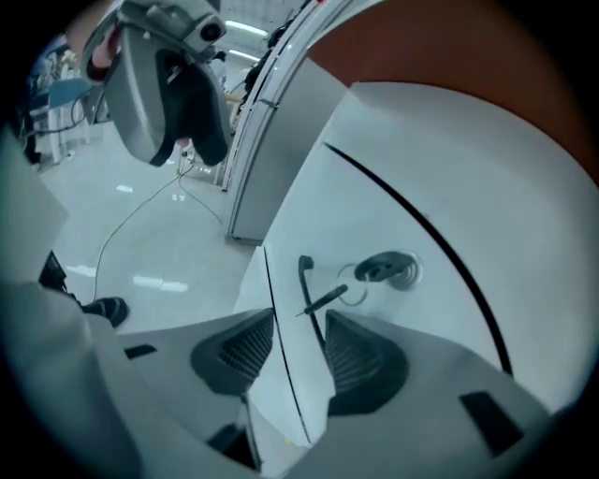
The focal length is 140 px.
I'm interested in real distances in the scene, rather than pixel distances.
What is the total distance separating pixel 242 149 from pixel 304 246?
1.682 feet

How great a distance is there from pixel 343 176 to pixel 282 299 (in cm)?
15.6

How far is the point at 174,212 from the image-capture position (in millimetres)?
672

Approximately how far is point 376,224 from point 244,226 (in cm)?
73.9

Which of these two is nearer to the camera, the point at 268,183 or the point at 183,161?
the point at 268,183

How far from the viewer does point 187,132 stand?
0.280 ft

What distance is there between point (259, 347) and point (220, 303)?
1.932 feet

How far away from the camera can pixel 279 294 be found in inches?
7.07

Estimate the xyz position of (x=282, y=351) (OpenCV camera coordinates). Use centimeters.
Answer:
(-2.5, 14.1, 15.0)

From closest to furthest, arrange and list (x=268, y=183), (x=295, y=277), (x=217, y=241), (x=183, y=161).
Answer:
(x=295, y=277) → (x=268, y=183) → (x=217, y=241) → (x=183, y=161)

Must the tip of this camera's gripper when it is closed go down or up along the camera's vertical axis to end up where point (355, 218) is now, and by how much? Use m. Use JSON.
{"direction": "up", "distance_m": 0.068}

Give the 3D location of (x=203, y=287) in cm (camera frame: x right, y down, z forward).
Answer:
(-43.9, 21.5, 53.8)

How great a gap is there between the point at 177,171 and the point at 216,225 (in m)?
0.699

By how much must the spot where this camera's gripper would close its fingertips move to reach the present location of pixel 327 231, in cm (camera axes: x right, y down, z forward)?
(3.0, -6.0, 2.2)

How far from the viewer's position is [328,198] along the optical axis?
0.123 metres

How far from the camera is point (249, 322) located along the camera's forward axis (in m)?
0.085

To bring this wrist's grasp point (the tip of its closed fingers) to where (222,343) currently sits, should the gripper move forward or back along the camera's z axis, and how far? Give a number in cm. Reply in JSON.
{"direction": "back", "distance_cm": 5.3}

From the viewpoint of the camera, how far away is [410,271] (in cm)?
6.7

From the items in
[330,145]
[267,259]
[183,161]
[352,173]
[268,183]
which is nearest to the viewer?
[352,173]

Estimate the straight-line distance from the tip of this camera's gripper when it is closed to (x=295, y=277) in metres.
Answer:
0.050

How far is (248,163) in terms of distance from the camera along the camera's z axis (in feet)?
1.610

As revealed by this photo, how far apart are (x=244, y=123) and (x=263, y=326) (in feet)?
3.507

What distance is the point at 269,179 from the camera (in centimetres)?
56.5

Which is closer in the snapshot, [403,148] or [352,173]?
[403,148]

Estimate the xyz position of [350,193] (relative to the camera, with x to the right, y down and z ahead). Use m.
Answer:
(0.037, -0.035, 0.101)

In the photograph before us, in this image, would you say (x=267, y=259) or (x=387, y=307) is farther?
(x=267, y=259)

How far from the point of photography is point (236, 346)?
0.205 feet
